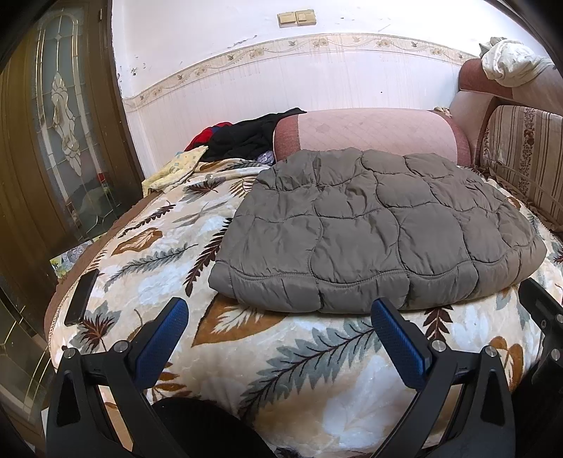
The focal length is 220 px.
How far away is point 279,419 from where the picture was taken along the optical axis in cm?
15.3

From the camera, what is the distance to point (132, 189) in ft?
3.351

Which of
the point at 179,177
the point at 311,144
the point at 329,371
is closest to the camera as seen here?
the point at 329,371

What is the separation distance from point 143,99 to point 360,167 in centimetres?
128.5

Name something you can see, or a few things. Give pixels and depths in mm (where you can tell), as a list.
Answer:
- black phone (81, 297)
- grey quilted puffer jacket (380, 229): 229 mm
- leaf-patterned blanket (316, 352): 210 mm
- wooden glass door (52, 140)
- pink bolster (369, 132): 642 mm

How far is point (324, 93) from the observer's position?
816 millimetres

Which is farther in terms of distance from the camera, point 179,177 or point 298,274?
point 179,177

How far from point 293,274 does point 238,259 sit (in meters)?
0.067

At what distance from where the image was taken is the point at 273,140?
0.778 meters

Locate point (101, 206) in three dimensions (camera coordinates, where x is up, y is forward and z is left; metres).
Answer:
(0.150, 0.832, 0.923)

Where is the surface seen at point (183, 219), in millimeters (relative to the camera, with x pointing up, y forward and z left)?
(45, 555, 267)

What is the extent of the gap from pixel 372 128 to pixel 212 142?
2.165ft

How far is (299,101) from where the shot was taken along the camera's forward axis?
858 mm

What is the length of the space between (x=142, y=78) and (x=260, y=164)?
38.63 inches

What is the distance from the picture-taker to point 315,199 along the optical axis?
304mm

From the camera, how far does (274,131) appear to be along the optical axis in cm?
77.9

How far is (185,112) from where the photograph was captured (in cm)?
93.6

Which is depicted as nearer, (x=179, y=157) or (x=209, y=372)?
(x=209, y=372)
